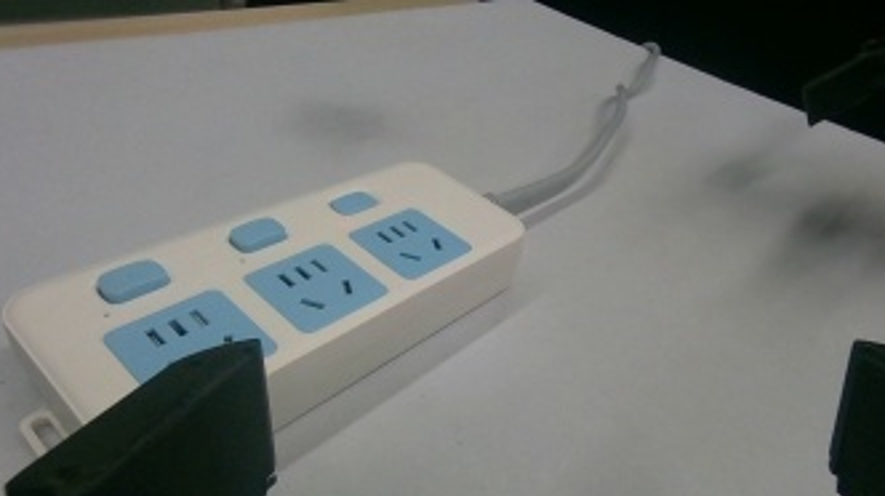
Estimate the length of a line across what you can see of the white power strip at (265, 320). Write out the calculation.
Physical span ≈ 16.3 cm
Edge pixels: (44, 394), (524, 234)
Span in the image = √((524 - 44)² + (394 - 234)²) = 506 px
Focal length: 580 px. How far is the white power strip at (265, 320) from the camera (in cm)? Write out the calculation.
Depth = focal length · physical span / span in the image = 580 · 16.3 / 506 = 18.7 cm
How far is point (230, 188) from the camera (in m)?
0.270
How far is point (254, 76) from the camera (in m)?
0.362
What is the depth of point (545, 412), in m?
0.207
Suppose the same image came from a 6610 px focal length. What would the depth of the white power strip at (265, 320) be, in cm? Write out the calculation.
Depth = focal length · physical span / span in the image = 6610 · 16.3 / 506 = 212.9 cm
